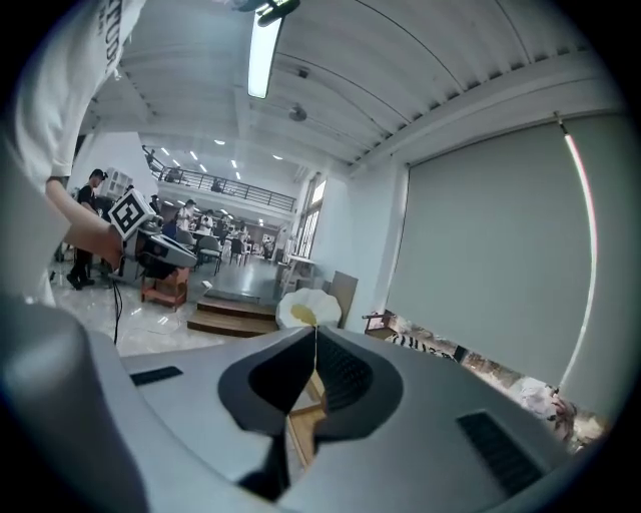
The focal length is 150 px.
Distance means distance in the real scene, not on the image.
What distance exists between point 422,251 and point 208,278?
3.297 meters

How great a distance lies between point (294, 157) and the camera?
2164 mm

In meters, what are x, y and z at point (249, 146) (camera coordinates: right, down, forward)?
(-1.068, -1.678, 1.974)

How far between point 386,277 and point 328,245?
1.560m

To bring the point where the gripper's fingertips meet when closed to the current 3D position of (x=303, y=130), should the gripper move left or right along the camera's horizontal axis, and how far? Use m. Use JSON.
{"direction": "left", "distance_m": 0.196}

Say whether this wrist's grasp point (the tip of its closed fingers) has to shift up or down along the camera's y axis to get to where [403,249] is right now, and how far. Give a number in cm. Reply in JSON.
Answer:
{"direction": "up", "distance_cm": 9.6}

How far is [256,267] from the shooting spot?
409.9 cm

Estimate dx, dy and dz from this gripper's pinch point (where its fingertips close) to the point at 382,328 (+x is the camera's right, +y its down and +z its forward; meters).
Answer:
(0.595, 0.631, 1.146)

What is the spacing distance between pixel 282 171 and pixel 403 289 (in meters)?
4.360

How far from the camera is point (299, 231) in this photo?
446.5 cm

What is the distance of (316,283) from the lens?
2.729 metres

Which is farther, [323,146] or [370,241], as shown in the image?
[323,146]

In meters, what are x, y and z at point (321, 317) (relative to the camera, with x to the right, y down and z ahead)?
(0.040, 0.872, 1.995)

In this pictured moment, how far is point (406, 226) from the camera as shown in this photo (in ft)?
5.224

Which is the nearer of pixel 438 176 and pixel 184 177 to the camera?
pixel 438 176

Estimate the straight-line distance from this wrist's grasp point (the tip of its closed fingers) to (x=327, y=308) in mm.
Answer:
2084

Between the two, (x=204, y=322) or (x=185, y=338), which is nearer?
(x=185, y=338)

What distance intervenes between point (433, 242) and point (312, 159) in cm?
211.3

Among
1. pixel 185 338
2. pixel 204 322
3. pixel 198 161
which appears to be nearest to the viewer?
pixel 185 338

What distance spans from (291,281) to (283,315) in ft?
3.581

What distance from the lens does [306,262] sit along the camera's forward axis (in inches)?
102.20

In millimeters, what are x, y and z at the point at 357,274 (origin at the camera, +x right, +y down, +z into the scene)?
(515, 268, 1958)

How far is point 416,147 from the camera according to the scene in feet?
4.452

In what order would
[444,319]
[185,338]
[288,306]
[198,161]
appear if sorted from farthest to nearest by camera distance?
[198,161] > [288,306] > [185,338] > [444,319]

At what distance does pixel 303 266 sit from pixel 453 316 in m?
2.278

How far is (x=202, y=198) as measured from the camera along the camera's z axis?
3510 mm

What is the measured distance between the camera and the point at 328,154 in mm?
2321
